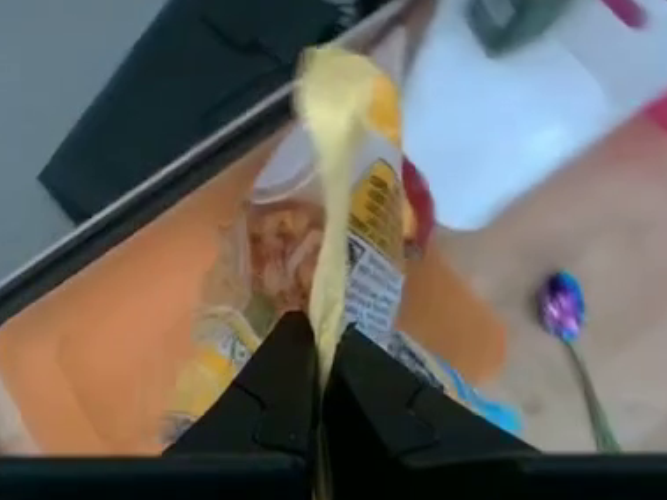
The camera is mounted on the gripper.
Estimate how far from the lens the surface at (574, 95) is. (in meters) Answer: 0.432 m
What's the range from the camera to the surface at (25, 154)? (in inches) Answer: 48.2 in
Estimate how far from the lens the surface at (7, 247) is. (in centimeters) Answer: 117.9 cm
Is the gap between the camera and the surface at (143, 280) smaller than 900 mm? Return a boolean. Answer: true
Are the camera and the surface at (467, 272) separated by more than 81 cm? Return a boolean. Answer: false
